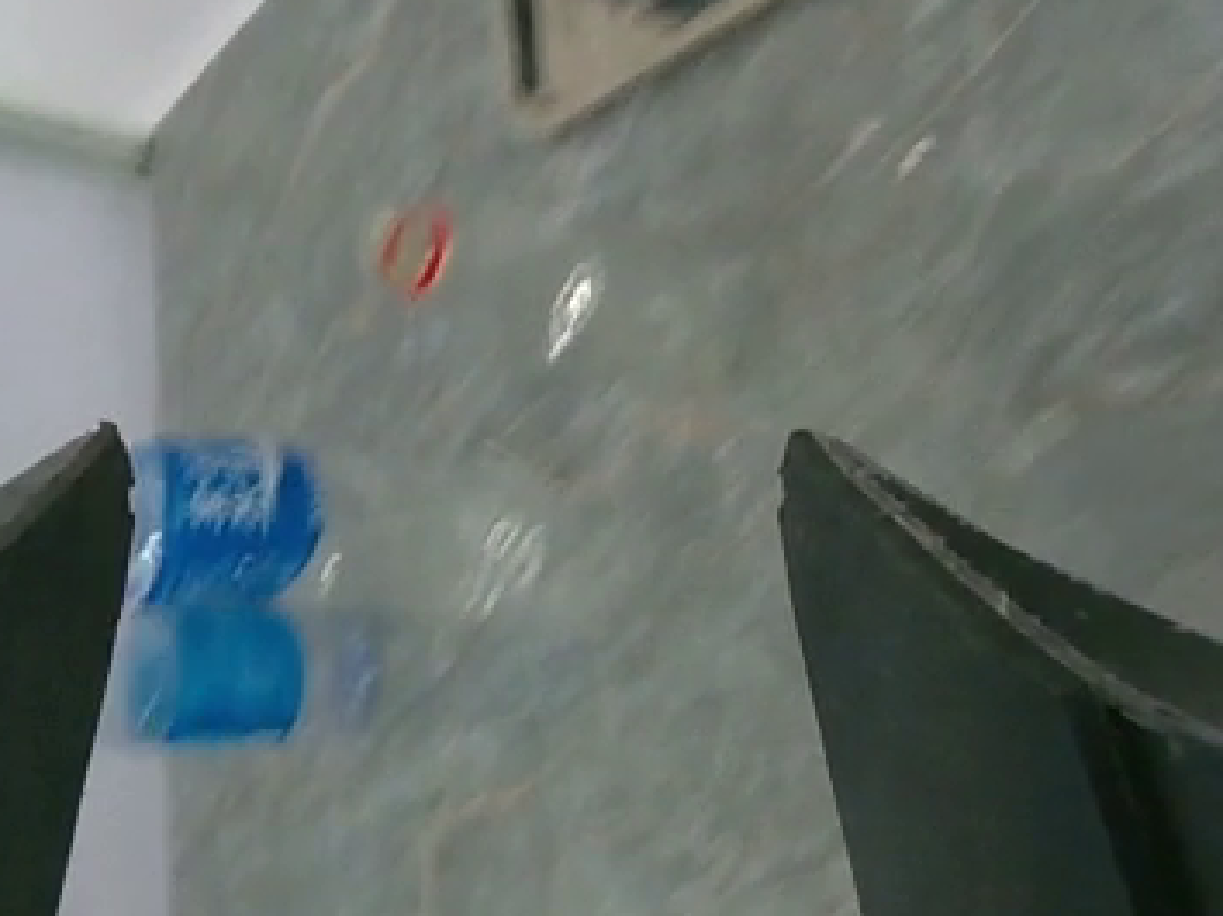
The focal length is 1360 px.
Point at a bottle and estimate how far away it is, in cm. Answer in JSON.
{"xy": [240, 516], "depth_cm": 49.1}
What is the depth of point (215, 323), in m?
0.881
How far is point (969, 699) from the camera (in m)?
0.095
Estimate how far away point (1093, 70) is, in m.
0.408
